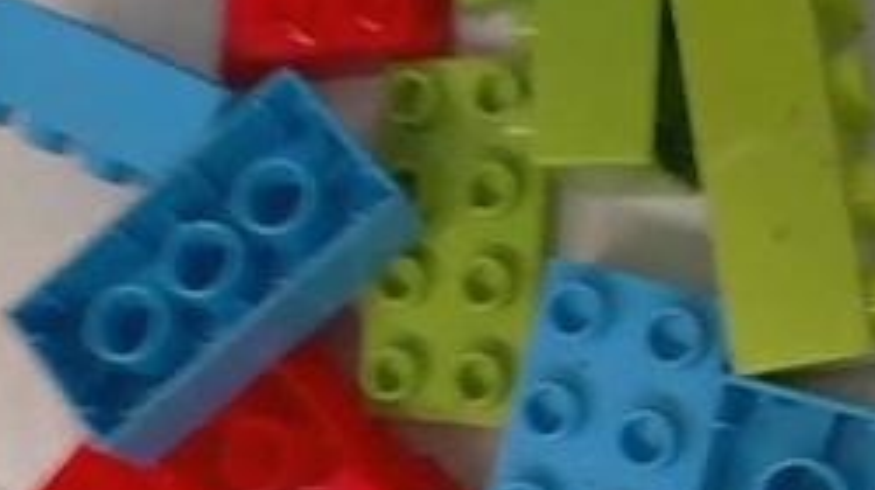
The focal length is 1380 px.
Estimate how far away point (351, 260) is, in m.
0.224
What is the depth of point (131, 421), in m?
0.220
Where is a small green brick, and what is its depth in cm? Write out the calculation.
Pixel: (456, 299)
Edges: (446, 422), (475, 60)
Apparent size = sqrt((475 - 446)**2 + (422 - 60)**2) = 363 px
Actual size ~ 6.2 cm
Depth = focal length * actual size / apparent size = 1380 * 6.2 / 363 = 23.6 cm
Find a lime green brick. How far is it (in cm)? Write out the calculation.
Pixel: (768, 19)
Edges: (696, 160), (872, 129)
Apparent size = sqrt((872 - 696)**2 + (160 - 129)**2) = 179 px
Actual size ~ 2.6 cm
Depth = focal length * actual size / apparent size = 1380 * 2.6 / 179 = 20.0 cm
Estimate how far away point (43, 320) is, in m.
0.231
